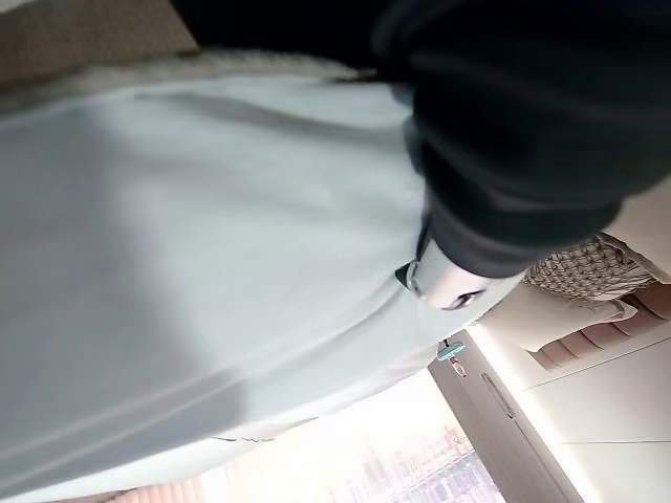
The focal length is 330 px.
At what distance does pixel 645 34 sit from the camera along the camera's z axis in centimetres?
8.8

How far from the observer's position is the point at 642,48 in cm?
9.0

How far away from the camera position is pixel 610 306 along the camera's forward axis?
3.432ft

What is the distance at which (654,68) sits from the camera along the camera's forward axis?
9.2 centimetres

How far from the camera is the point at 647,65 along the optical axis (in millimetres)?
92

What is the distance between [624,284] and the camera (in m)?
0.970

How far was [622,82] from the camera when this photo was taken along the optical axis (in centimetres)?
9.7

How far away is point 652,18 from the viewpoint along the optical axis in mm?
86
